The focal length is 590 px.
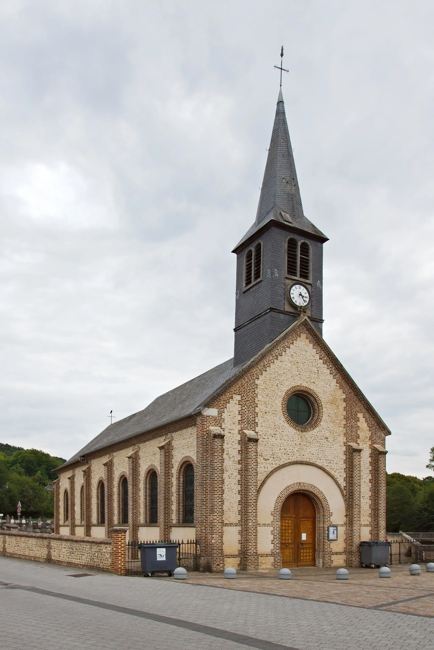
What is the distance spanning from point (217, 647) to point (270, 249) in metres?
18.6

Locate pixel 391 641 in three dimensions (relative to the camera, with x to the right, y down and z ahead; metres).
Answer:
(2.57, 4.66, 8.71)

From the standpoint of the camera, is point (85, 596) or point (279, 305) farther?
point (279, 305)

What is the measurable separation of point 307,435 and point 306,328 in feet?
14.0

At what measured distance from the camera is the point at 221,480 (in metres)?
20.5

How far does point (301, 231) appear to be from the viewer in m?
25.8

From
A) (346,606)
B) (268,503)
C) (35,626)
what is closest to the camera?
(35,626)

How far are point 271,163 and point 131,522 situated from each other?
18.4 m

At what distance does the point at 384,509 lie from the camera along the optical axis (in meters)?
24.2

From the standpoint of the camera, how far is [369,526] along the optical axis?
24.0 meters

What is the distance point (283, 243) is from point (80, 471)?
72.1 ft

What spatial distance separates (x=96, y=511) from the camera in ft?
111

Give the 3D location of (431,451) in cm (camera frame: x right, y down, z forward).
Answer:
(1602, 945, 4419)

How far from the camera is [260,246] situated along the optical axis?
26.0m

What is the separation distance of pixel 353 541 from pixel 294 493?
3.24 metres

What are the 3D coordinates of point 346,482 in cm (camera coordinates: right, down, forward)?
(518, 633, 2366)

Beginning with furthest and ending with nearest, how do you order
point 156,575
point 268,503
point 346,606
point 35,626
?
point 268,503, point 156,575, point 346,606, point 35,626

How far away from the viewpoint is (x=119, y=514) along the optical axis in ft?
99.0

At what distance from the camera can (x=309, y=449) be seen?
22.9 meters

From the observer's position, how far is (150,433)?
86.8 ft

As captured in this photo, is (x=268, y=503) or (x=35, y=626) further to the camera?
(x=268, y=503)

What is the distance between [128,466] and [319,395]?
10.8 metres
